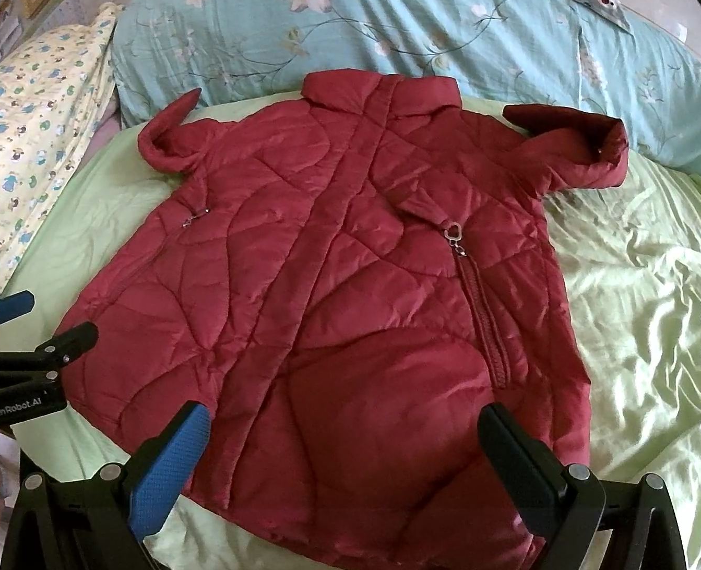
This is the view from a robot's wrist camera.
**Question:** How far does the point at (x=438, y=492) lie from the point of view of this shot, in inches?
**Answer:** 5.7 in

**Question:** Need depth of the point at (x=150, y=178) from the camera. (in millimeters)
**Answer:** 477 mm

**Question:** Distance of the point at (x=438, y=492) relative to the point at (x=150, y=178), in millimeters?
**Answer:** 610 mm

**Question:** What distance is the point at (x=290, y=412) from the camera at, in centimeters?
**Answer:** 20.2 cm

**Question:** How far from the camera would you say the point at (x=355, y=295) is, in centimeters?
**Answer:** 25.9 cm

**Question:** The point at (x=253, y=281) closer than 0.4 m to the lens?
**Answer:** Yes

